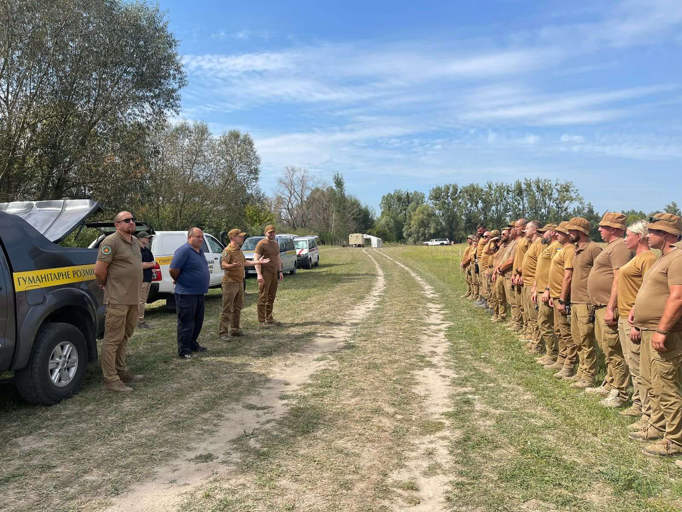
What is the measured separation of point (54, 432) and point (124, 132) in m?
15.5

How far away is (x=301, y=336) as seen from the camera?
9.34 meters

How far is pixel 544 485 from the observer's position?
367 cm

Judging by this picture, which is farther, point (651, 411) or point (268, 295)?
point (268, 295)

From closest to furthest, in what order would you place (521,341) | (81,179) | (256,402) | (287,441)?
1. (287,441)
2. (256,402)
3. (521,341)
4. (81,179)

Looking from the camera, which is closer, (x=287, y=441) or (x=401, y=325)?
(x=287, y=441)

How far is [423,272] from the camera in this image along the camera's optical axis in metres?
26.0

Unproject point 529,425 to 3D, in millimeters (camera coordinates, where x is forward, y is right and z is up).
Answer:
(4871, 1872, -1678)

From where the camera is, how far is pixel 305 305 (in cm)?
1328

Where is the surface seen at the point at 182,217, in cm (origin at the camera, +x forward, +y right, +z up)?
(2892, -936, 225)

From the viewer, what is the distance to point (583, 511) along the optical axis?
3.32 m

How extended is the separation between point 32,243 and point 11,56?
478 inches

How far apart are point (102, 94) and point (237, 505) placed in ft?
55.7

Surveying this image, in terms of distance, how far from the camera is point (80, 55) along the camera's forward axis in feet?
51.9

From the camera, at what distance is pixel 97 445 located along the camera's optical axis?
438cm

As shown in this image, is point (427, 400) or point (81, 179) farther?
point (81, 179)

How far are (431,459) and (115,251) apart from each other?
4317mm

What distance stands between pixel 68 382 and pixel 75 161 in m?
12.9

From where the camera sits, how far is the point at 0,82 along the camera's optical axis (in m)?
14.4

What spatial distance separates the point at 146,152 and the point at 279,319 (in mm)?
11111

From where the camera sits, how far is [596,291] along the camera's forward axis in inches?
231

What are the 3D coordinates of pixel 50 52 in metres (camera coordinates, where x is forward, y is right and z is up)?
(14.79, -8.77, 6.12)

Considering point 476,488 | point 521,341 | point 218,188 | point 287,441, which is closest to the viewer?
point 476,488
